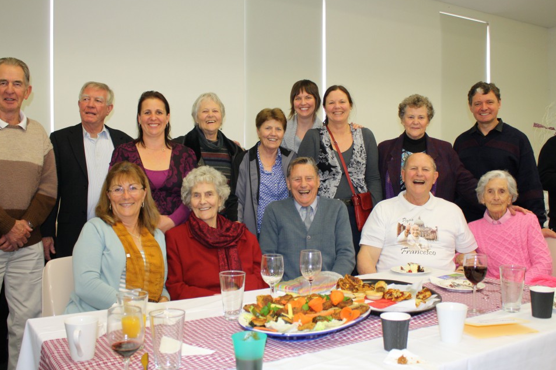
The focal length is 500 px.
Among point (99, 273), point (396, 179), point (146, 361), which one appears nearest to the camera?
point (146, 361)

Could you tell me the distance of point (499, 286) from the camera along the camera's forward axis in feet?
6.96

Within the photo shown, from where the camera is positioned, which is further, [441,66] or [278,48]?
[441,66]

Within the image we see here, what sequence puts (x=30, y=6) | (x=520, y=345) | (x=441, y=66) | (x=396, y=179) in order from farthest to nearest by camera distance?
(x=441, y=66)
(x=30, y=6)
(x=396, y=179)
(x=520, y=345)

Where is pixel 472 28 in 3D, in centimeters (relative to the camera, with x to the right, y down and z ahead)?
(277, -223, 711)

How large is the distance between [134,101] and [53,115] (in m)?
0.71

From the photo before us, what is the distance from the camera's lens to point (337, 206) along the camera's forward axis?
2.87 meters

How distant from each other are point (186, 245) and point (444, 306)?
139 cm

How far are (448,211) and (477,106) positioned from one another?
129 centimetres

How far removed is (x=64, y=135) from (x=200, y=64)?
2.01 m

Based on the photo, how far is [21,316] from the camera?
2913 millimetres

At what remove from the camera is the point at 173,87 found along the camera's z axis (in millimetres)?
4802

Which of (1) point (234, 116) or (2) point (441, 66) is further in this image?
(2) point (441, 66)

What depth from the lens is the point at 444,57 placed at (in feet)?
22.4

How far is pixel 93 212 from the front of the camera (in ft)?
10.5

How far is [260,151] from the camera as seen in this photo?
3.40 meters

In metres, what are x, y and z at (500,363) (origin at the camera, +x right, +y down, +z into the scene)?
(0.64, 0.51, 1.43)

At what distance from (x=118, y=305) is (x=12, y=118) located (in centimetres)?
212

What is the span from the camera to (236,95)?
5142 mm

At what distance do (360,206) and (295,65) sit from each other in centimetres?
274

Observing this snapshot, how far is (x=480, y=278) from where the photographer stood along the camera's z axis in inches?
71.0

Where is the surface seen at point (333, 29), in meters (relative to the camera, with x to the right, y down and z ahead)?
(0.65, -1.82, 5.82)
